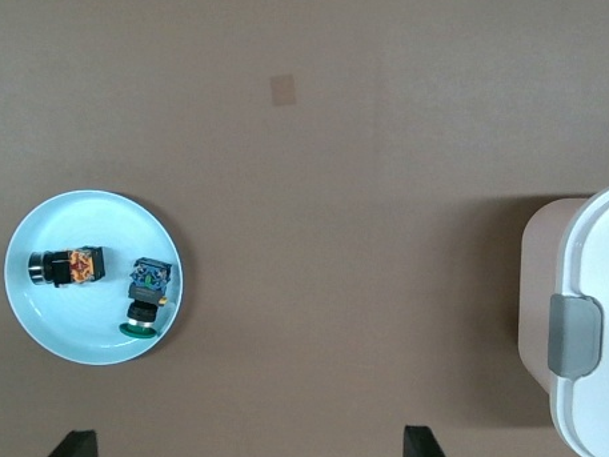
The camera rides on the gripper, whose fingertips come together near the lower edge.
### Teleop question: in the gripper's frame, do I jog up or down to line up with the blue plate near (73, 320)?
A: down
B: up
A

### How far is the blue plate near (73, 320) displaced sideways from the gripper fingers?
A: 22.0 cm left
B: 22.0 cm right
A

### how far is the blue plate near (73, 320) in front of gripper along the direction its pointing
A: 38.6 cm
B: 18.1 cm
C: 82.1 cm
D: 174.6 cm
A

